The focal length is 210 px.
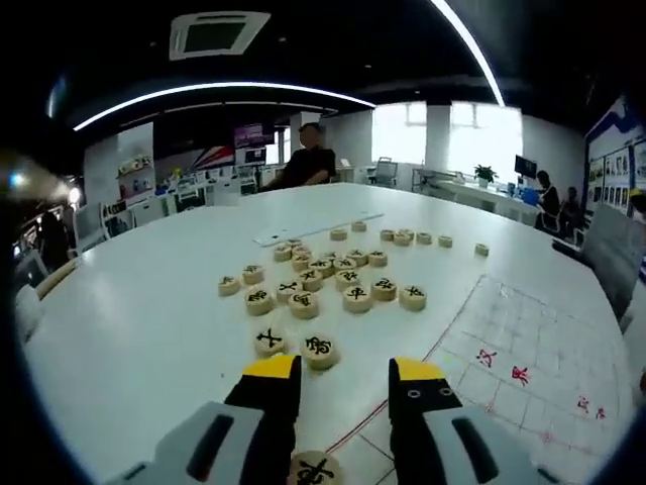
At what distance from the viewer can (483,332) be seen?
149mm

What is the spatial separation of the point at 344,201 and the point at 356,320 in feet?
1.68

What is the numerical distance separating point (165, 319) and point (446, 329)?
0.27 meters

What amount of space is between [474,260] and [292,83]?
15.188 ft

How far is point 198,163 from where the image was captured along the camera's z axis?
404.2 centimetres

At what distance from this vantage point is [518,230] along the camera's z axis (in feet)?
1.45

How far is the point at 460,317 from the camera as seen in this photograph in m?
0.17

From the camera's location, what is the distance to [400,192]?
0.84 metres

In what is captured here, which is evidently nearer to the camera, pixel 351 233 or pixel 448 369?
pixel 448 369

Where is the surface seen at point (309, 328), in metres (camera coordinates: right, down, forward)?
(-0.023, 0.055, 0.167)

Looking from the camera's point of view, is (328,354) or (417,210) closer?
(328,354)

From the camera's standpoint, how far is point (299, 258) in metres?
0.26

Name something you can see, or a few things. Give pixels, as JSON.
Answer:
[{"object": "white table", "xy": [132, 313]}, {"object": "chessboard", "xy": [525, 364]}]

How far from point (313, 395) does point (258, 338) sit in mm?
57

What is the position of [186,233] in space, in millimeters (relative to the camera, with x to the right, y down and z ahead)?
(-349, -63, 399)

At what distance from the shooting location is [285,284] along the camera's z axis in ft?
0.67

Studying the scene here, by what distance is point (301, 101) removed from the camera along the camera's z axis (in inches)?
175.83
